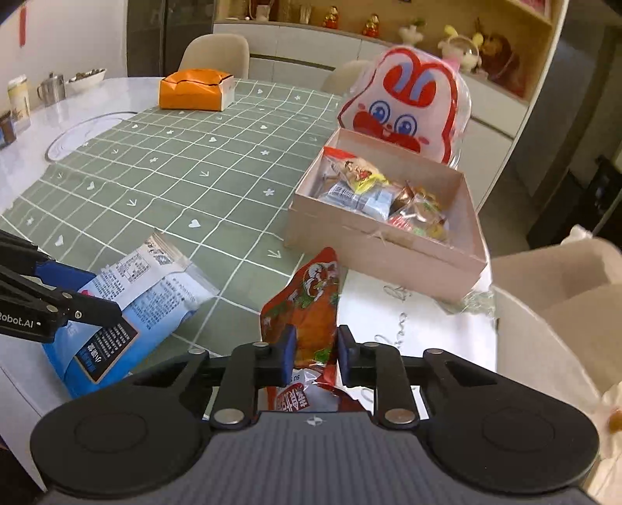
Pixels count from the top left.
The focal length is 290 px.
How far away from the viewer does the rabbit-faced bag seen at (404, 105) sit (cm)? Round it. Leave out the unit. 38
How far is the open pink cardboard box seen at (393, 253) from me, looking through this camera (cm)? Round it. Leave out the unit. 27
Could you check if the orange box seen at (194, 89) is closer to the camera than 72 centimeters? yes
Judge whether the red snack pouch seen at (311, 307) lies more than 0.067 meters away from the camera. yes
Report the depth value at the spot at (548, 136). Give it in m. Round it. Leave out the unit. 2.04
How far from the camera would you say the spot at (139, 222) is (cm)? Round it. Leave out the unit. 29
